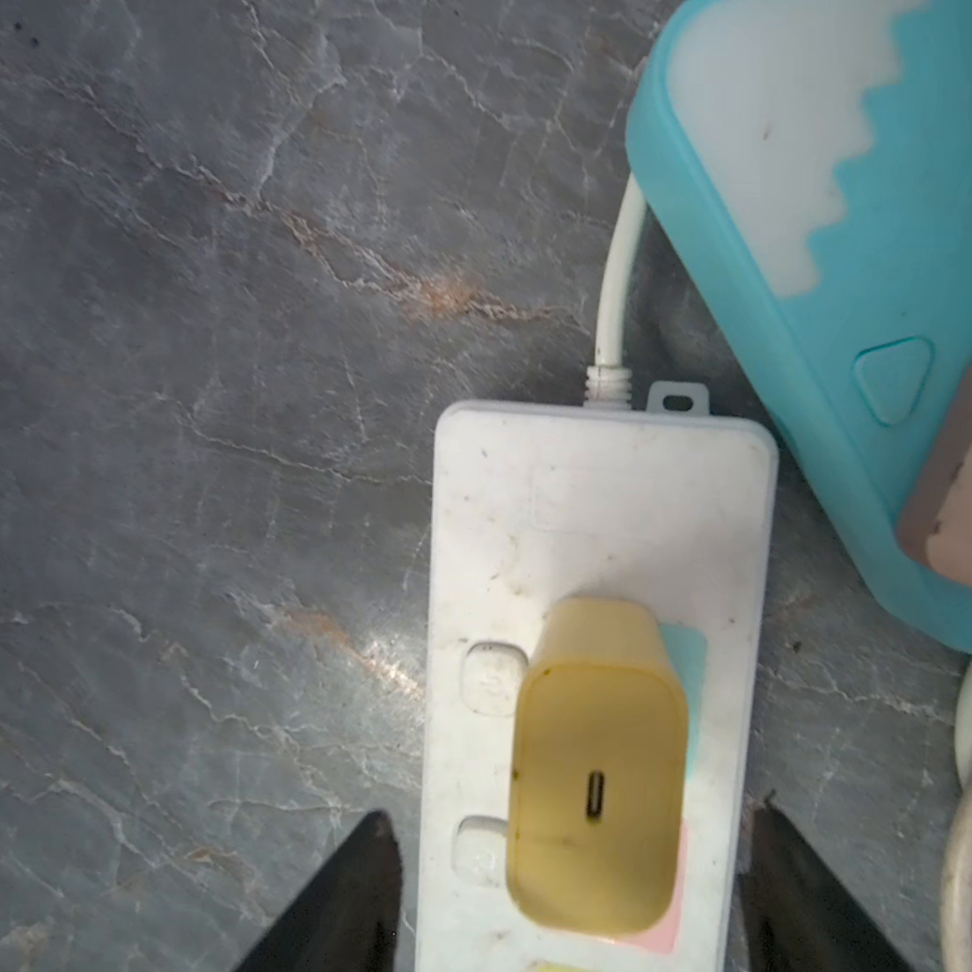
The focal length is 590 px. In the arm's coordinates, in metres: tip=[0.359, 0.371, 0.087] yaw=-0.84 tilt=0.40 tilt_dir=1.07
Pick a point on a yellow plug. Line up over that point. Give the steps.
Yellow plug: pixel (595, 766)
Spot straight below the gripper: (569, 837)
Gap right in the image: about 0.005 m
Gap up in the image: about 0.012 m
Image right, in the arm's axes = (cos(yaw), sin(yaw)) = (cos(-0.84), sin(-0.84)) = (0.667, -0.745)
Image up, in the arm's axes = (-sin(yaw), cos(yaw)) = (0.745, 0.667)
Move = gap right * image right + gap up * image up = 0.005 * (0.667, -0.745) + 0.012 * (0.745, 0.667) = (0.012, 0.004) m
New position = tip + move = (0.359, 0.371) + (0.012, 0.004) = (0.371, 0.375) m
Length of the move = sqrt(0.012^2 + 0.004^2) = 0.013 m
Already lined up (within 0.02 m)? 0.013 < 0.02, so yes
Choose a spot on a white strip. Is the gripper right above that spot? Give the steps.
White strip: pixel (602, 494)
Spot straight below the gripper: (569, 837)
Gap right in the image: about 0.002 m
Gap up in the image: about 0.052 m
Image right, in the arm's axes = (cos(yaw), sin(yaw)) = (cos(-0.84), sin(-0.84)) = (0.667, -0.745)
Image up, in the arm's axes = (-sin(yaw), cos(yaw)) = (0.745, 0.667)
Move = gap right * image right + gap up * image up = 0.002 * (0.667, -0.745) + 0.052 * (0.745, 0.667) = (0.040, 0.033) m
New position = tip + move = (0.359, 0.371) + (0.040, 0.033) = (0.399, 0.404) m
Length of the move = sqrt(0.040^2 + 0.033^2) = 0.052 m
Lined up (within 0.02 m)? 0.052 >= 0.02, so no
